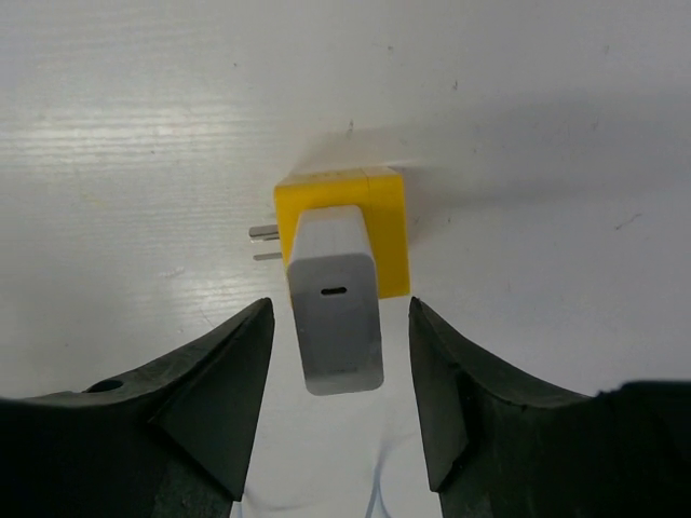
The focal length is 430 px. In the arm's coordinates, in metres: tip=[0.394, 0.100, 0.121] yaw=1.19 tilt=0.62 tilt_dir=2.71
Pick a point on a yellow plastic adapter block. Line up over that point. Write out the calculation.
Yellow plastic adapter block: at (373, 189)
Going straight down, the gripper lands at: (339, 309)
Offset right in the picture: about 0.016 m
Offset up in the picture: about 0.036 m
Picture right, in the arm's axes = (cos(yaw), sin(yaw)) = (cos(1.19), sin(1.19)) = (0.372, 0.928)
Picture up, in the arm's axes = (-sin(yaw), cos(yaw)) = (-0.928, 0.372)
Move = offset right * picture right + offset up * picture up = 0.016 * (0.372, 0.928) + 0.036 * (-0.928, 0.372) = (-0.027, 0.028) m
Goal = tip + move = (0.394, 0.100) + (-0.027, 0.028) = (0.367, 0.128) m
Distance to move = sqrt((-0.027)^2 + 0.028^2) = 0.039 m
Lined up before moving (within 0.02 m)? 0.039 >= 0.02, so no
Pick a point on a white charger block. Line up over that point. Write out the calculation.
White charger block: at (332, 269)
Going straight down, the gripper lands at: (339, 309)
Offset right in the picture: about -0.002 m
Offset up in the picture: about 0.018 m
Picture right, in the arm's axes = (cos(yaw), sin(yaw)) = (cos(1.19), sin(1.19)) = (0.372, 0.928)
Picture up, in the arm's axes = (-sin(yaw), cos(yaw)) = (-0.928, 0.372)
Move = offset right * picture right + offset up * picture up = -0.002 * (0.372, 0.928) + 0.018 * (-0.928, 0.372) = (-0.017, 0.005) m
Goal = tip + move = (0.394, 0.100) + (-0.017, 0.005) = (0.377, 0.105) m
Distance to move = sqrt((-0.017)^2 + 0.005^2) = 0.018 m
Lined up before moving (within 0.02 m)? 0.018 < 0.02, so yes
